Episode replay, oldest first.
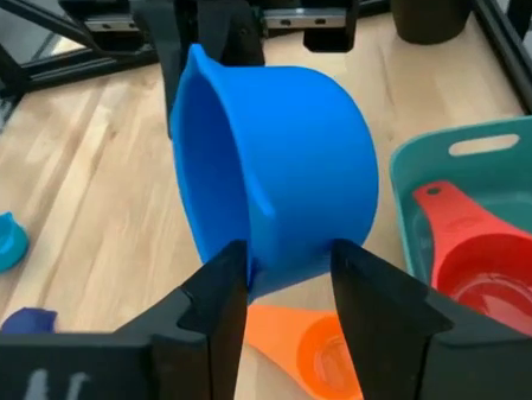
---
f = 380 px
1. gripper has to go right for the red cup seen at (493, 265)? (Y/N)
Y
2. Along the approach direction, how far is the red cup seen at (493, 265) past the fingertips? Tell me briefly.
I'd say 14 centimeters.
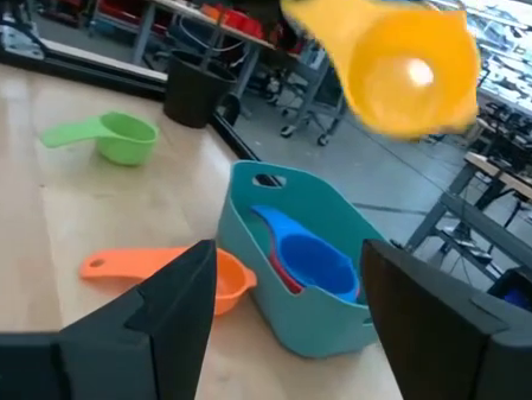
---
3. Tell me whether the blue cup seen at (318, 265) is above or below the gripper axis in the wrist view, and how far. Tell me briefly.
I'd say 15 centimeters down.
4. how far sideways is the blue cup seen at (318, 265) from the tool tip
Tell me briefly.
Around 6 centimeters right.
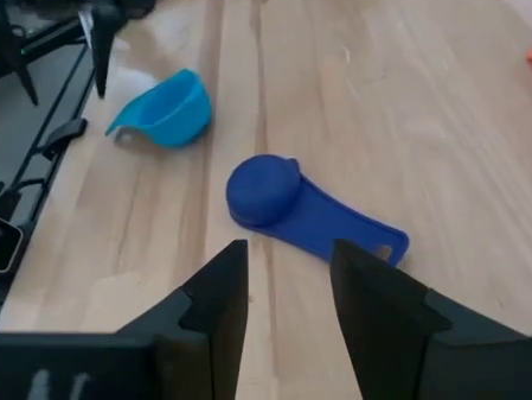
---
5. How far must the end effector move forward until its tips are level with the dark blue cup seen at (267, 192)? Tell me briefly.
12 centimeters.
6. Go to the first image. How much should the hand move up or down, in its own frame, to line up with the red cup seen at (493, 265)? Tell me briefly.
It's 9 centimeters down.
